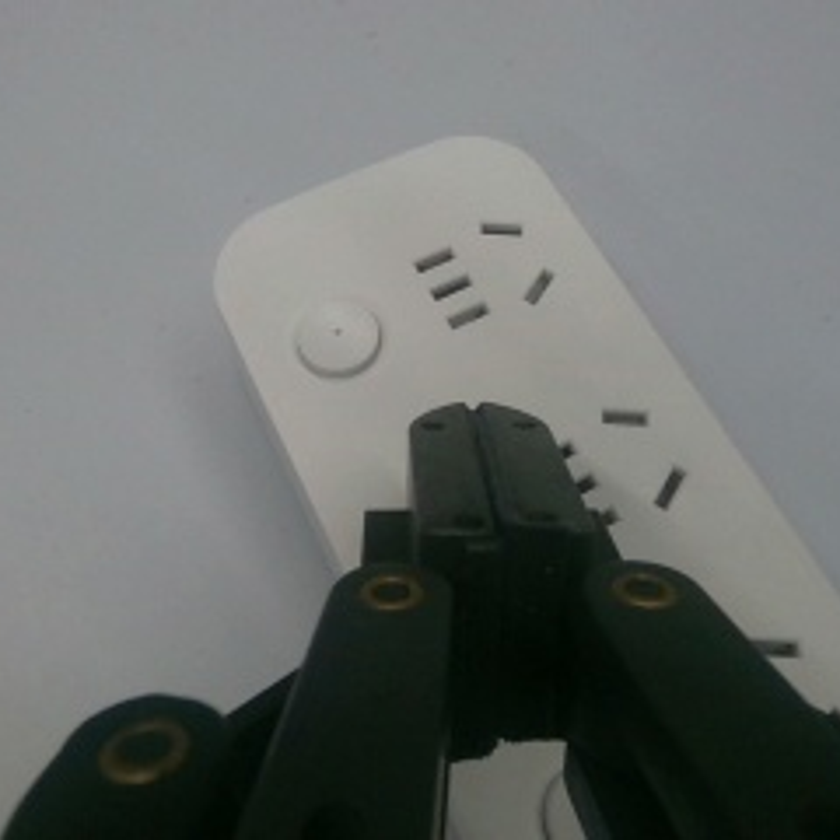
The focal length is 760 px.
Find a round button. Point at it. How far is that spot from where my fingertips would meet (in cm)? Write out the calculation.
Where the fingertips would meet: pixel (451, 463), depth ~ 11.2 cm
Round button: pixel (341, 341), depth ~ 13.0 cm
Ahead = object depth - fingertip depth = 13.0 - 11.2 = 1.8 cm
Right of the fingertips ~ -1.7 cm
Down from the fingertips ~ -2.0 cm
Straight-line distance = sqrt(ahead**2 + right**2 + down**2) = sqrt(1.8**2 + (-1.7)**2 + (-2.0)**2) = 3.2 cm
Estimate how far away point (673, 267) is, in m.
0.174
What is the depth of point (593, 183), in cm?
18.2
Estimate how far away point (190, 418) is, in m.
0.159
